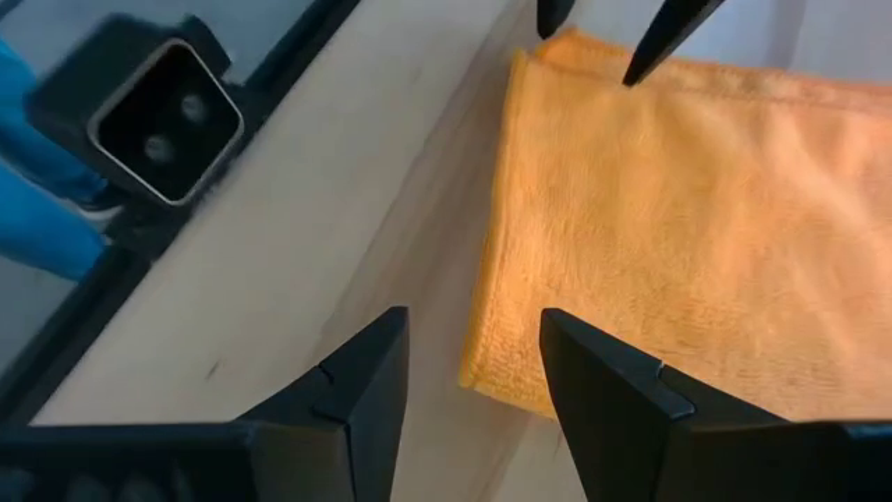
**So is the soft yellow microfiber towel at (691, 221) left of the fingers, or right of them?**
Right, that's it.

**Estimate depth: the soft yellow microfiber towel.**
Depth: 0.163 m.

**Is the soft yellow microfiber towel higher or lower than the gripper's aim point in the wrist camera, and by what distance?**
About 0.008 m up.

